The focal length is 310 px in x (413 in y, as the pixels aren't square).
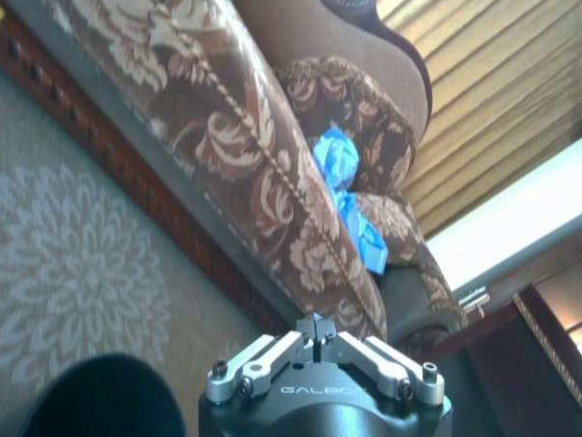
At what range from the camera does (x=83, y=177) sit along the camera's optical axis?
0.773m

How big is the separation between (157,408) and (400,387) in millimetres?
447

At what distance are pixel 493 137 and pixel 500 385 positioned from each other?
8.855ft

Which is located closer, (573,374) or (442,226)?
(573,374)

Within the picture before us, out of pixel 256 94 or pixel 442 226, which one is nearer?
pixel 256 94

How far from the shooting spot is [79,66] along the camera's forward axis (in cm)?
62.8

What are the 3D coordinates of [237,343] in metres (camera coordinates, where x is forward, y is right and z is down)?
(1.091, -0.186, 0.327)

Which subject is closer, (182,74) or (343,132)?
(182,74)

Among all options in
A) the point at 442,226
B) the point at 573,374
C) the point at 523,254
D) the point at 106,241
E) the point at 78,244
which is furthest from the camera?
the point at 442,226

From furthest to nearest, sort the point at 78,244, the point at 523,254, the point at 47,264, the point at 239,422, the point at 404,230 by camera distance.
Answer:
the point at 523,254 > the point at 404,230 > the point at 78,244 > the point at 47,264 > the point at 239,422

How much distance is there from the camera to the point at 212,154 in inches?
27.00

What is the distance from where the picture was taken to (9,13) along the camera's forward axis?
580 mm

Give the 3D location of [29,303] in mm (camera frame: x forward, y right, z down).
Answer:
(580, -481, 117)

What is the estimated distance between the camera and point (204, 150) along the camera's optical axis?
2.220 feet

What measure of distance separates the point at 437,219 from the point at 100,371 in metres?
3.333

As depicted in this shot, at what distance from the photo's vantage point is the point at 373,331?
3.734 ft

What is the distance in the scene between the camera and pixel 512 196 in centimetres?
240.3

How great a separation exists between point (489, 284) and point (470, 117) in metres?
1.073

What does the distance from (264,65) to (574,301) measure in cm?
262.7

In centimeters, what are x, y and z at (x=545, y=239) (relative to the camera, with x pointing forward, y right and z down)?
(213.0, 178.3, 11.1)

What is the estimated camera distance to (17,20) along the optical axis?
0.587 m

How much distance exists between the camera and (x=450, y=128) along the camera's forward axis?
8.697 ft

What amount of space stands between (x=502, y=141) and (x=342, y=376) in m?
3.310
